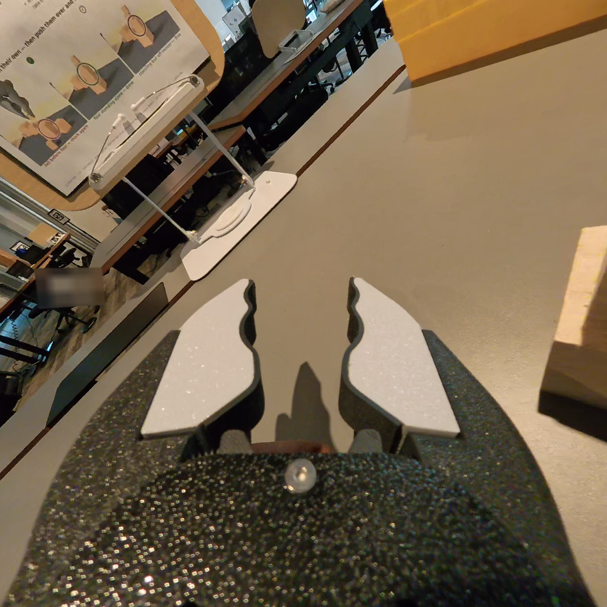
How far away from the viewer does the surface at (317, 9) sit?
329.8 cm.
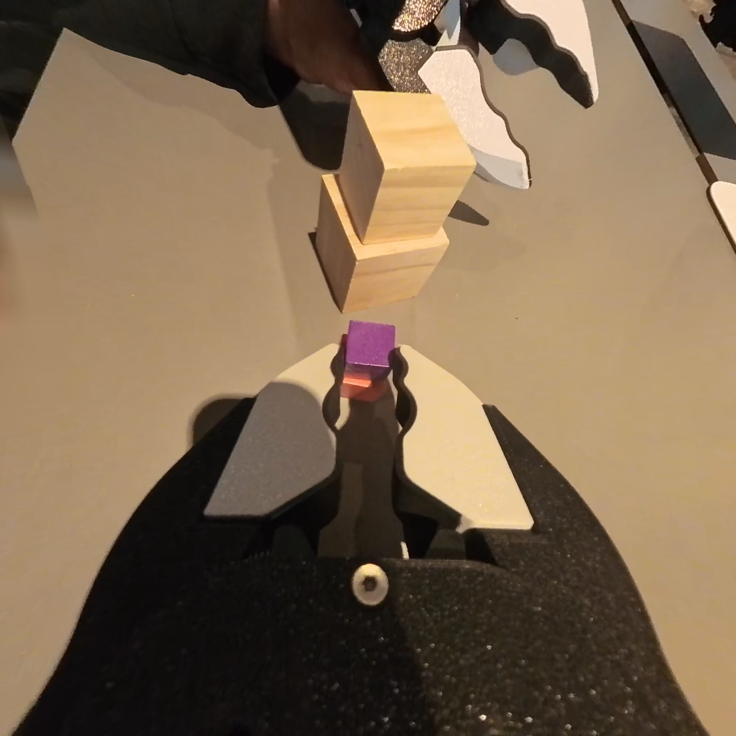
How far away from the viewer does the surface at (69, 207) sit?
17.1 cm.
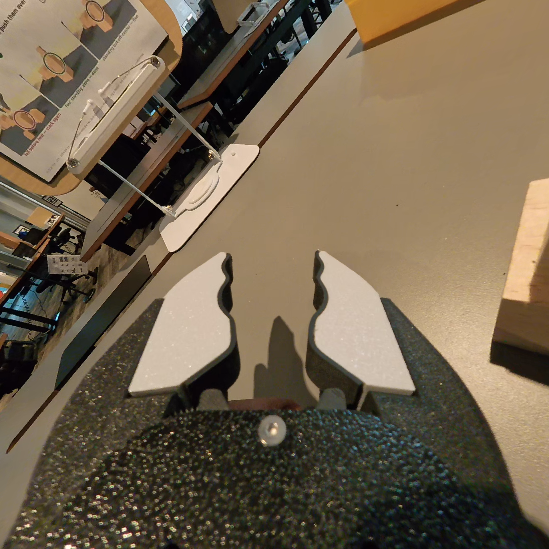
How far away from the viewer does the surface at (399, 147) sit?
20.0 cm.
